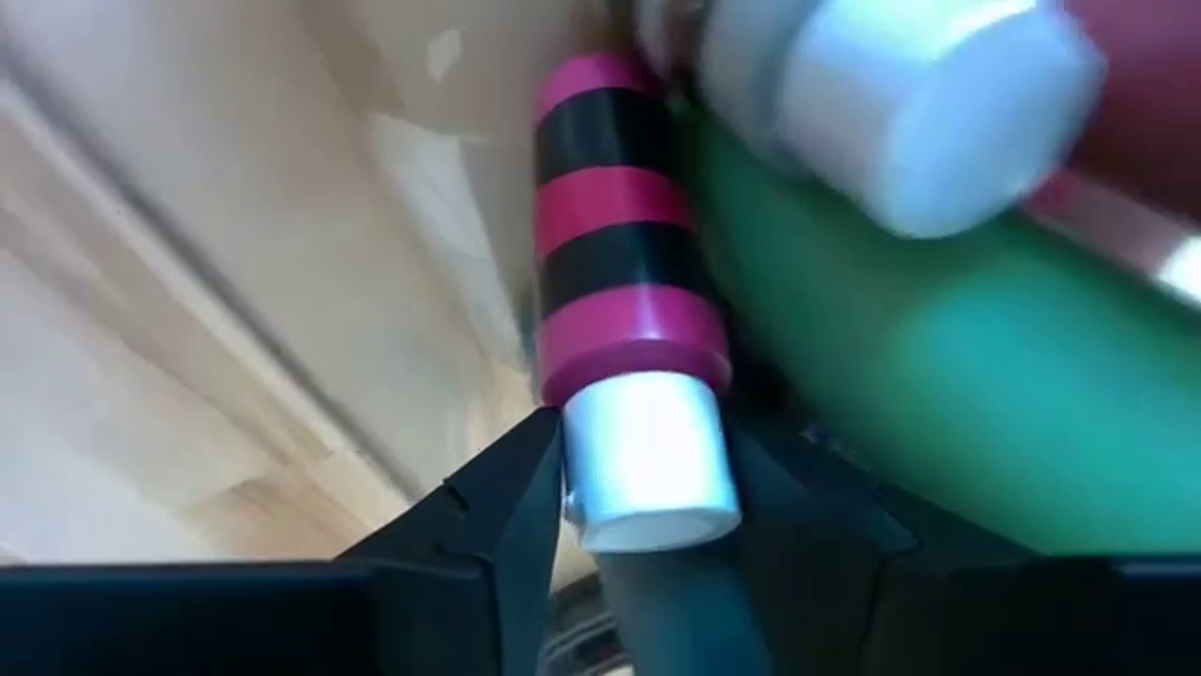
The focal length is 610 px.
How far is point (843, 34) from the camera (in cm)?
7.1
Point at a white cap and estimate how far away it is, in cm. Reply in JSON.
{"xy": [652, 504], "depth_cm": 8.5}
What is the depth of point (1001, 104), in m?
0.067
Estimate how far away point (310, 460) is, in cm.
20.3
